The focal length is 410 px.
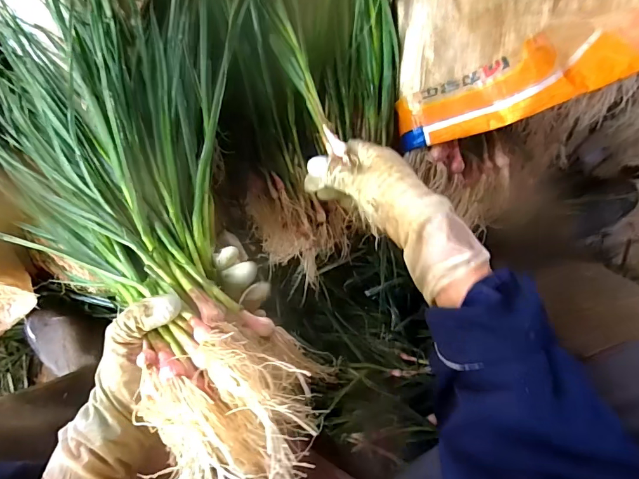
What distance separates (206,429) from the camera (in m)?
0.232

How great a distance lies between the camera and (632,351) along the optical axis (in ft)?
1.255

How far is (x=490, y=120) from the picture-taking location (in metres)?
0.459

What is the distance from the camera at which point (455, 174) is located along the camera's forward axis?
1.631 feet

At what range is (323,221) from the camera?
49.7 cm

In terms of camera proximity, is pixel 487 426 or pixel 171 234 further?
pixel 171 234

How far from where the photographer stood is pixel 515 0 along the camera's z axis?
1.574 ft

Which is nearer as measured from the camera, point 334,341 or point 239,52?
point 239,52

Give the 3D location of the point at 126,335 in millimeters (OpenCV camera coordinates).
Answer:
(-142, 71, 278)

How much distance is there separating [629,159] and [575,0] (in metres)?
0.316

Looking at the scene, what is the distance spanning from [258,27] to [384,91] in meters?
0.157

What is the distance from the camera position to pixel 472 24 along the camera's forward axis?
0.474m

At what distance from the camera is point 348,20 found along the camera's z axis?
486mm

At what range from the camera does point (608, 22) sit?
0.429m

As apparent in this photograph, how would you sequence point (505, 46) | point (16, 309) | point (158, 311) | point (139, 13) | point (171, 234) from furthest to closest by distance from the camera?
point (16, 309) > point (505, 46) > point (139, 13) > point (171, 234) > point (158, 311)

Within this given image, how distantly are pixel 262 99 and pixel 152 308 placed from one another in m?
0.295

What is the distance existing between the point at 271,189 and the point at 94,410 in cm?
29.7

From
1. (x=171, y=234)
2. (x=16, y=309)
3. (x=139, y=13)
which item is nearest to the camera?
(x=171, y=234)

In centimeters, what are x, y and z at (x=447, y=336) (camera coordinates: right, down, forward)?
(9.8, 7.8, 32.7)

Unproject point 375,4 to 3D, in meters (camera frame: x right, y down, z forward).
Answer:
(0.056, -0.252, 0.480)

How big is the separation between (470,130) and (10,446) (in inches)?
21.61

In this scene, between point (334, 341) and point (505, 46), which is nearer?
point (505, 46)

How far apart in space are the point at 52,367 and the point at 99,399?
14.89 inches
